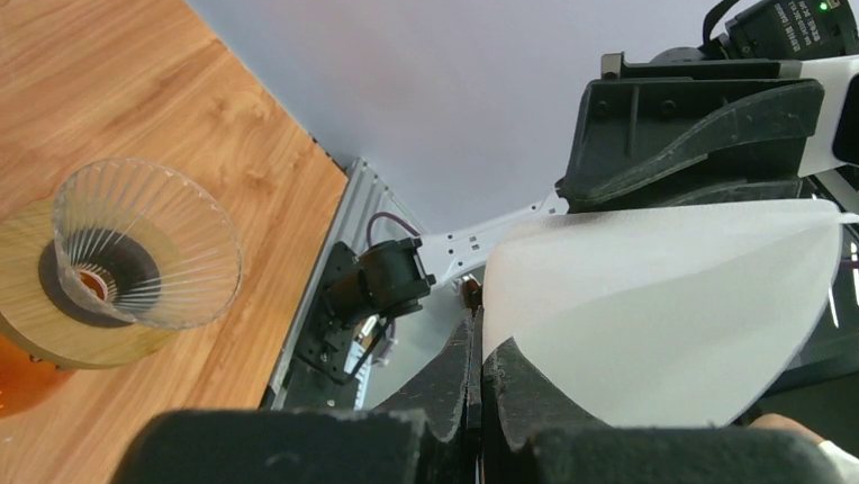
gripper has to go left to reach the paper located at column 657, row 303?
no
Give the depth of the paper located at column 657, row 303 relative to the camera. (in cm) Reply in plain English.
From the lens, the paper located at column 657, row 303 is about 15 cm away.
